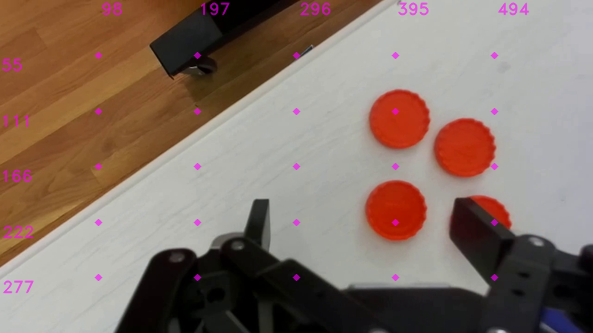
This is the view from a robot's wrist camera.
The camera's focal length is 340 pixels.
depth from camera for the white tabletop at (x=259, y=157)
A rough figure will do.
7 in
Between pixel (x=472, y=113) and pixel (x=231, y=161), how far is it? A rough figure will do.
5 in
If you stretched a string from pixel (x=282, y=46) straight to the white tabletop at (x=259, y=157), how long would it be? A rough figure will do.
27 in
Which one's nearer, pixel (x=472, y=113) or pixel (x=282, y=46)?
pixel (x=472, y=113)
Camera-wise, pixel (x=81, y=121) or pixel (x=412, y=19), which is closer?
pixel (x=412, y=19)
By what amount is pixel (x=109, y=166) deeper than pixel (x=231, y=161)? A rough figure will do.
24 in
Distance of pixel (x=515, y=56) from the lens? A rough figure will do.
7 in
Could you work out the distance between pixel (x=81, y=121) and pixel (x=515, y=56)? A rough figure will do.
34 in
